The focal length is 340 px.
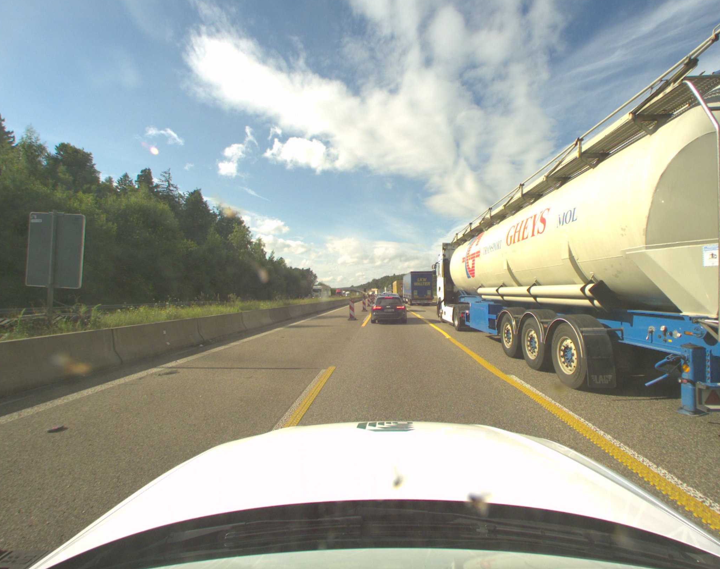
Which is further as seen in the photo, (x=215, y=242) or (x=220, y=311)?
(x=215, y=242)

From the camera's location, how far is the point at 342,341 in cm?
1097

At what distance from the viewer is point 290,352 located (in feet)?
30.0

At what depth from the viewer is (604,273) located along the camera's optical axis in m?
4.59

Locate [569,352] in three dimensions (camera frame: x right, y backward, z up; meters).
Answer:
(3.35, -5.23, -1.07)

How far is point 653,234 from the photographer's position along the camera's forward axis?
351 centimetres

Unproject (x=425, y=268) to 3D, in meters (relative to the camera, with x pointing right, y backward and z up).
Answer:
(7.66, -38.97, 1.84)

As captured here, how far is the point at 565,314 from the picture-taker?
6304mm

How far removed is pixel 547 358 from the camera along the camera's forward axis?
19.4 feet

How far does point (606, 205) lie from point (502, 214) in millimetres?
4940

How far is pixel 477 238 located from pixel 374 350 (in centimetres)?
498

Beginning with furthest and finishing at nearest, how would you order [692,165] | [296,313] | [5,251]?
[5,251], [296,313], [692,165]

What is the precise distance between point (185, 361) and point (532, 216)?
8183mm

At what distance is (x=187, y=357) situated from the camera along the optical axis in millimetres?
8648

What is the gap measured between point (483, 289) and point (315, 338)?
19.4 ft

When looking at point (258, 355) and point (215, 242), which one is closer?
point (258, 355)

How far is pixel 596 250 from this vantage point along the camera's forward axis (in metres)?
4.51

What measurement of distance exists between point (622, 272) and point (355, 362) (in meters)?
5.24

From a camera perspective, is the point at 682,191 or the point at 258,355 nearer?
the point at 682,191

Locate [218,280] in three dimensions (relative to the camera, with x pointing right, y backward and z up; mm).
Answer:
(-23353, -58349, 568)

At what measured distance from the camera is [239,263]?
6950cm

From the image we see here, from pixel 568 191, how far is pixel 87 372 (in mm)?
9535

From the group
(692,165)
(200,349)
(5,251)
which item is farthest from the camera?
(5,251)
